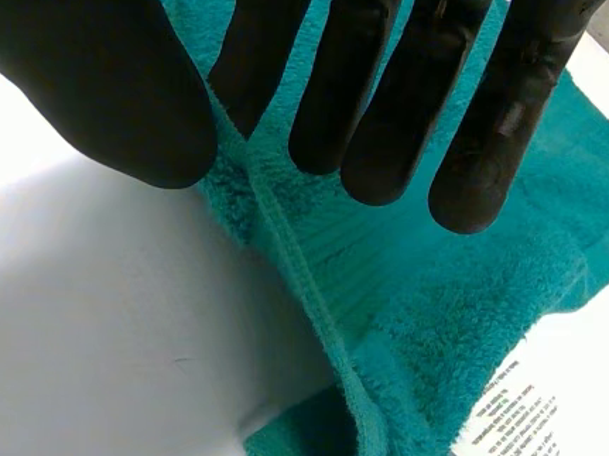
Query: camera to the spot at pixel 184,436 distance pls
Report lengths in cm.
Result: 13.6
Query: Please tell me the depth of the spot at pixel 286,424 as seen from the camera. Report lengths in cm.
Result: 14.9
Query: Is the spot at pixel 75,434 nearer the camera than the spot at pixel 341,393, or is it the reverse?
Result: spot at pixel 75,434
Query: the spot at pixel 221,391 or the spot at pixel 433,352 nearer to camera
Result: spot at pixel 221,391
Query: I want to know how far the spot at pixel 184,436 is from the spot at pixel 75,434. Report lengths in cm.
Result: 2.5
